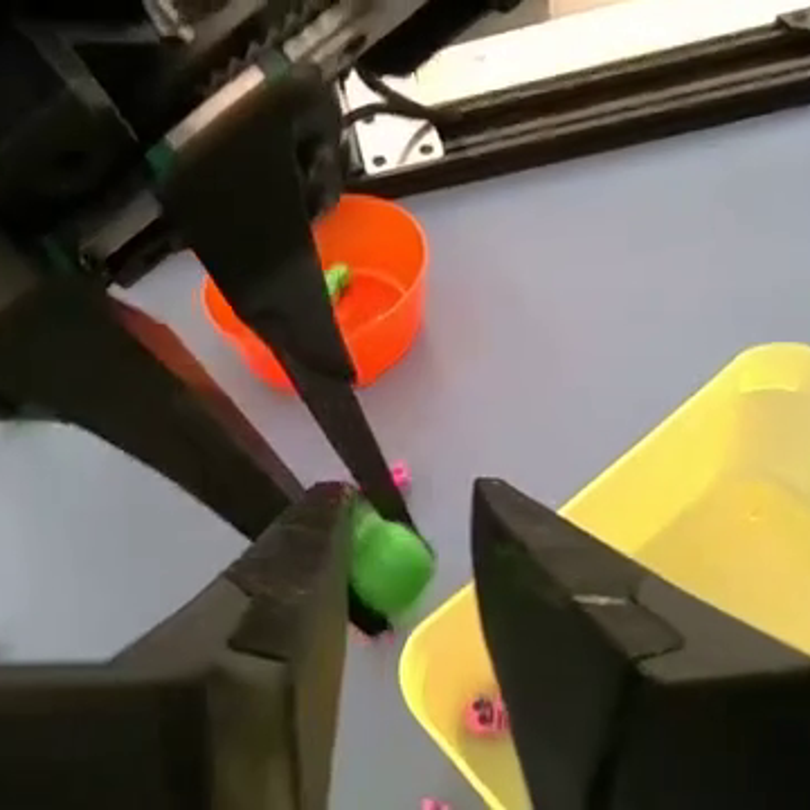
What planar nudge makes the fingers point straight at the green trinket at (385,570)? Use cm.
Left 0.3cm, then down 1.1cm
How far forward is the orange bowl at (385,338), measured from the fingertips along where the gripper points? Use cm.
24.8cm
Along the line the hand is pointing, how far ahead of the fingertips does the green trinket at (385,570) lie? Use cm.
0.7cm
